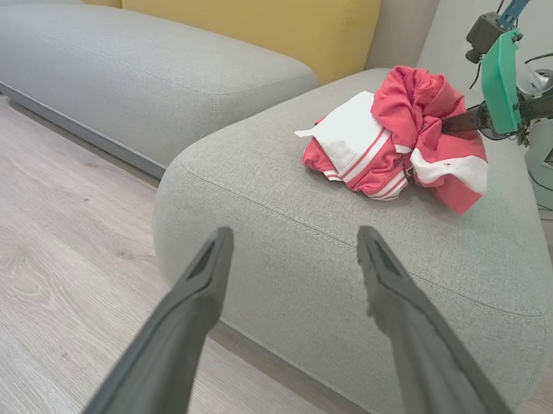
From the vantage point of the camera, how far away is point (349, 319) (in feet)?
1.172

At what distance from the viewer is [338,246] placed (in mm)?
352

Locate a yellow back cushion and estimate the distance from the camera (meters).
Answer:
(254, 15), 1.141 meters

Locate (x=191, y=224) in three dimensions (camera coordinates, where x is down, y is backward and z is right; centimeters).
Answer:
(2.3, -44.2, -11.6)

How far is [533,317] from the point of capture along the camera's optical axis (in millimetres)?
306

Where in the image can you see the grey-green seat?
(305,221)

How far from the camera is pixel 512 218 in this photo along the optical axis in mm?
388

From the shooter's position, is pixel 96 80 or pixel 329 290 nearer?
pixel 329 290

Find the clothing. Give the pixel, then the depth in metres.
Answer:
(400, 144), 0.353 metres

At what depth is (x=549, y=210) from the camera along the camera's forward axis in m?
1.169

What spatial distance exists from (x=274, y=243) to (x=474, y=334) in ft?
0.775

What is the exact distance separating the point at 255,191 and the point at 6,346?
1.699ft

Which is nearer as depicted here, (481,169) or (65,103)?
(481,169)

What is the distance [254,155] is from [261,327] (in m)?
0.246

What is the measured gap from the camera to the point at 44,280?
65.9 centimetres

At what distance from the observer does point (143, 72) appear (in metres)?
0.777

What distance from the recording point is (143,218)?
2.764ft

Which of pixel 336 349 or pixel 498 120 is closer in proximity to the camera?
pixel 498 120

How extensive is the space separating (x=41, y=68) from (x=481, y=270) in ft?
4.098

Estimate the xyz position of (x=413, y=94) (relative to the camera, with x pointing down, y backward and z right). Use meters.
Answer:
(-0.136, -0.359, 0.164)
